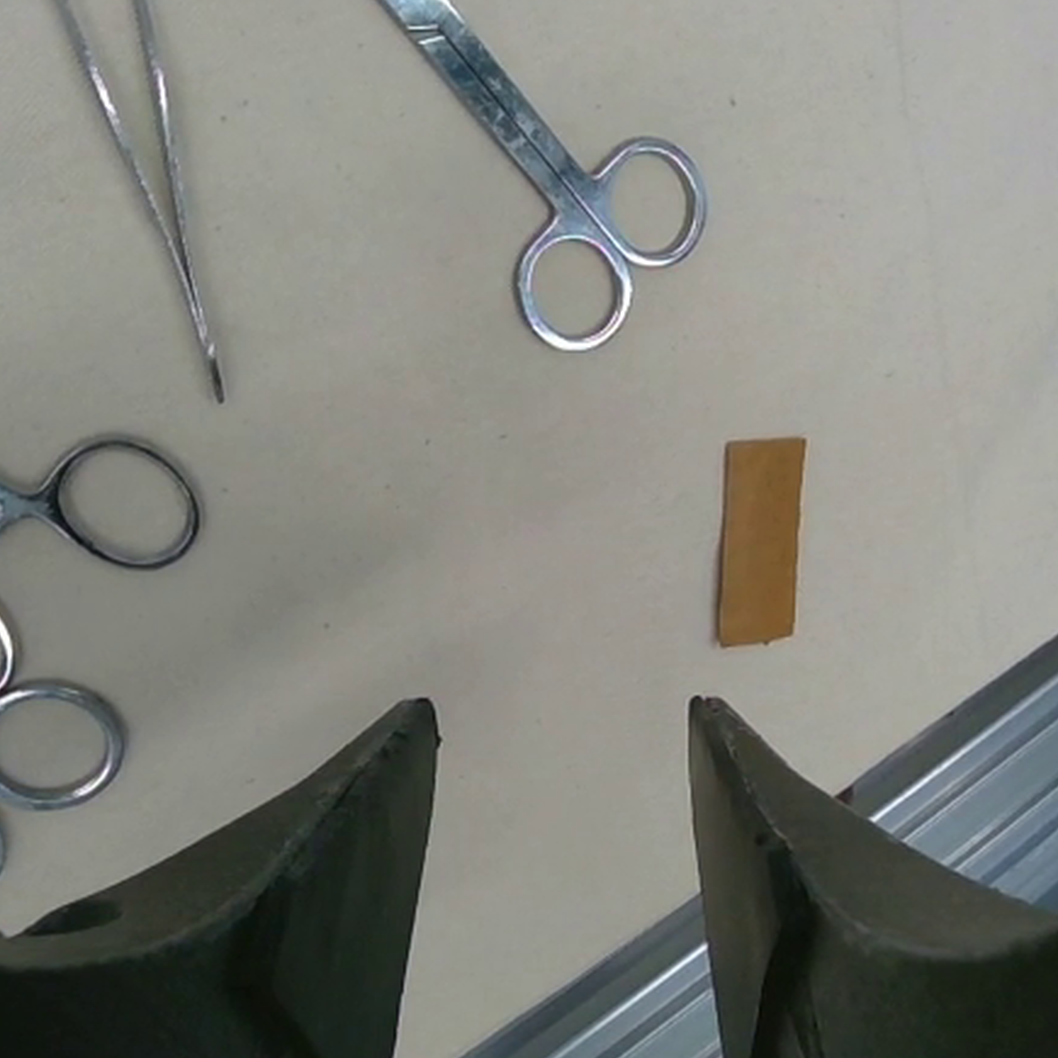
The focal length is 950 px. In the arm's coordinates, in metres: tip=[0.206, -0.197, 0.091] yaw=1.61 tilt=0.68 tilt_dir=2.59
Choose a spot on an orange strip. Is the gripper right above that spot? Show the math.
Orange strip: at (762, 541)
Where the gripper would land: (431, 568)
Gap right in the image ≈ 0.090 m
Gap up in the image ≈ -0.004 m
Image right, in the arm's axes = (cos(yaw), sin(yaw)) = (cos(1.61), sin(1.61)) = (-0.039, 0.999)
Image up, in the arm's axes = (-sin(yaw), cos(yaw)) = (-0.999, -0.039)
Move = gap right × image right + gap up × image up = 0.090 × (-0.039, 0.999) + (-0.004) × (-0.999, -0.039) = (0.000, 0.090) m
Goal = tip + move = (0.206, -0.197) + (0.000, 0.090) = (0.206, -0.107) m
Length of the move = √(0.000² + 0.090²) = 0.090 m
Lined up (within 0.02 m)? 0.090 ≥ 0.02, so no
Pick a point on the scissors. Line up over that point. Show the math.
Scissors: at (553, 169)
Where the gripper would land: (431, 568)
Gap right in the image ≈ 0.030 m
Gap up in the image ≈ 0.087 m
Image right, in the arm's axes = (cos(yaw), sin(yaw)) = (cos(1.61), sin(1.61)) = (-0.039, 0.999)
Image up, in the arm's axes = (-sin(yaw), cos(yaw)) = (-0.999, -0.039)
Move = gap right × image right + gap up × image up = 0.030 × (-0.039, 0.999) + 0.087 × (-0.999, -0.039) = (-0.088, 0.027) m
Goal = tip + move = (0.206, -0.197) + (-0.088, 0.027) = (0.118, -0.170) m
Length of the move = √((-0.088)² + 0.027²) = 0.092 m
Lined up before moving (within 0.02 m)? 0.092 ≥ 0.02, so no
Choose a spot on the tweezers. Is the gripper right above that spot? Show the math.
Tweezers: at (188, 280)
Where the gripper would land: (431, 568)
Gap right in the image ≈ -0.045 m
Gap up in the image ≈ 0.063 m
Image right, in the arm's axes = (cos(yaw), sin(yaw)) = (cos(1.61), sin(1.61)) = (-0.039, 0.999)
Image up, in the arm's axes = (-sin(yaw), cos(yaw)) = (-0.999, -0.039)
Move = gap right × image right + gap up × image up = -0.045 × (-0.039, 0.999) + 0.063 × (-0.999, -0.039) = (-0.061, -0.047) m
Goal = tip + move = (0.206, -0.197) + (-0.061, -0.047) = (0.145, -0.244) m
Length of the move = √((-0.061)² + (-0.047)²) = 0.077 m
Lined up (within 0.02 m)? 0.077 ≥ 0.02, so no
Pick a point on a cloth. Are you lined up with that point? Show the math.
Cloth: at (991, 254)
Where the gripper would land: (431, 568)
Gap right in the image ≈ 0.161 m
Gap up in the image ≈ 0.072 m
Image right, in the arm's axes = (cos(yaw), sin(yaw)) = (cos(1.61), sin(1.61)) = (-0.039, 0.999)
Image up, in the arm's axes = (-sin(yaw), cos(yaw)) = (-0.999, -0.039)
Move = gap right × image right + gap up × image up = 0.161 × (-0.039, 0.999) + 0.072 × (-0.999, -0.039) = (-0.078, 0.158) m
Goal = tip + move = (0.206, -0.197) + (-0.078, 0.158) = (0.128, -0.039) m
Length of the move = √((-0.078)² + 0.158²) = 0.176 m
Lined up (within 0.02 m)? 0.176 ≥ 0.02, so no
